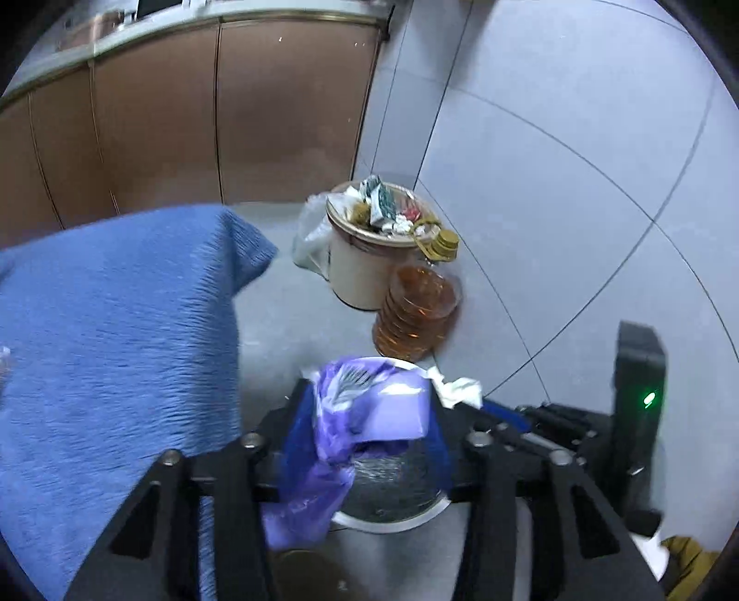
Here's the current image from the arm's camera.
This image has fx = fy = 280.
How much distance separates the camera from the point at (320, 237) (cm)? 74.0 cm
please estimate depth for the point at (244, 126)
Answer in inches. 25.8 in
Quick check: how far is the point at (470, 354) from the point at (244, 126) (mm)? 873 mm
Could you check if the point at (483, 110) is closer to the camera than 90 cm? yes
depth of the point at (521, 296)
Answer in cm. 43.0 cm
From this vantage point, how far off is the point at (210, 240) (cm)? 21.8 cm
